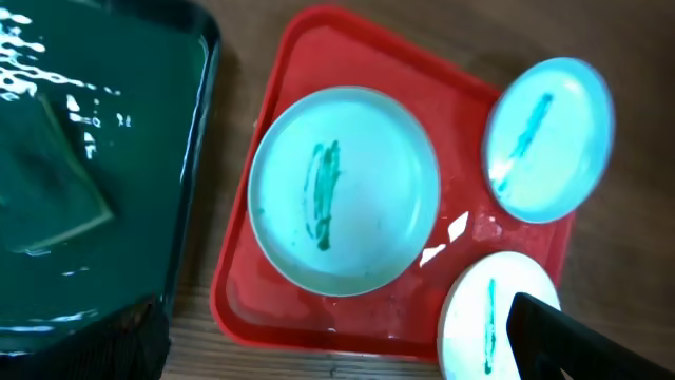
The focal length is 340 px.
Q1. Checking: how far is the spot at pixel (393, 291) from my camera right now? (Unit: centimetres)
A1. 35.4 centimetres

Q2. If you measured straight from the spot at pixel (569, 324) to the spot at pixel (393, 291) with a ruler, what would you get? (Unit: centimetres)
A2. 29.2 centimetres

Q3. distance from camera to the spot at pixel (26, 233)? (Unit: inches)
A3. 9.3 inches

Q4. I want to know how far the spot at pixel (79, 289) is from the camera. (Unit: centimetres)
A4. 25.0 centimetres

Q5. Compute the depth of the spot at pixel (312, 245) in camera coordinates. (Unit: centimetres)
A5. 31.7 centimetres

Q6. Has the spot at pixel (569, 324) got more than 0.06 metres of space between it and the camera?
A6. Yes

